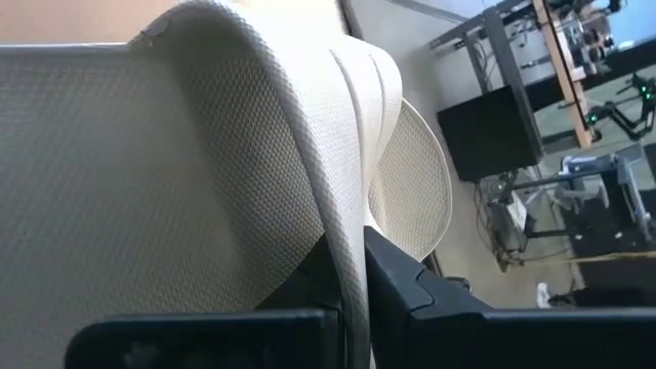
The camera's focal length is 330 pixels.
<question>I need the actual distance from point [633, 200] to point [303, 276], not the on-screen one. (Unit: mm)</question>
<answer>Estimated: 3245 millimetres.</answer>
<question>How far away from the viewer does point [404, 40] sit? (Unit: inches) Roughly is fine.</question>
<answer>Point [404, 40] sits about 107 inches away.</answer>
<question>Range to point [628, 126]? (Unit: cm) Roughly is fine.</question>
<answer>271 centimetres or so.</answer>
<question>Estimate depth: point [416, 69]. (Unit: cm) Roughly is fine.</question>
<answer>Roughly 274 centimetres from the viewpoint.</answer>
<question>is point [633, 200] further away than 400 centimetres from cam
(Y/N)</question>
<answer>N</answer>
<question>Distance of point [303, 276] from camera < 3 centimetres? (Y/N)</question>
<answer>N</answer>
